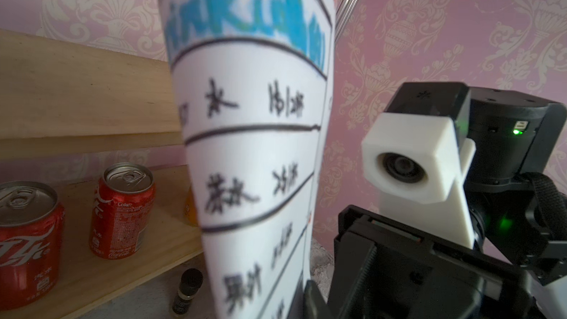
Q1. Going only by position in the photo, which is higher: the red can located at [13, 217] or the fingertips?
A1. the red can located at [13, 217]

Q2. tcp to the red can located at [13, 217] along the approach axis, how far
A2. around 10.1 cm

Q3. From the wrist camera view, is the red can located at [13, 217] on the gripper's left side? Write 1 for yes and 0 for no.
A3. 1

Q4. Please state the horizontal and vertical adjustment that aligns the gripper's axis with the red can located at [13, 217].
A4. left by 23.5 cm, down by 5.1 cm

